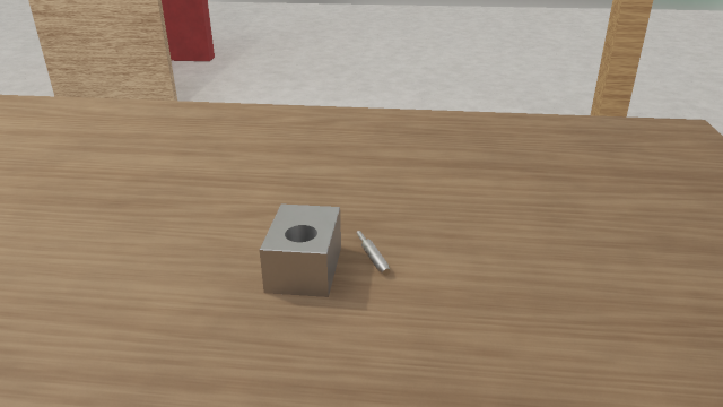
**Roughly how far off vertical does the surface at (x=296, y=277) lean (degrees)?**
0

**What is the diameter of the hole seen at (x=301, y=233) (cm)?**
2.2

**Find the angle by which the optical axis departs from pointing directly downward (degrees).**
61

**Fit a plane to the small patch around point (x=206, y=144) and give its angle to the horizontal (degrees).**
0

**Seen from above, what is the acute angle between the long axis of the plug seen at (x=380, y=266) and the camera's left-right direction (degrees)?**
69

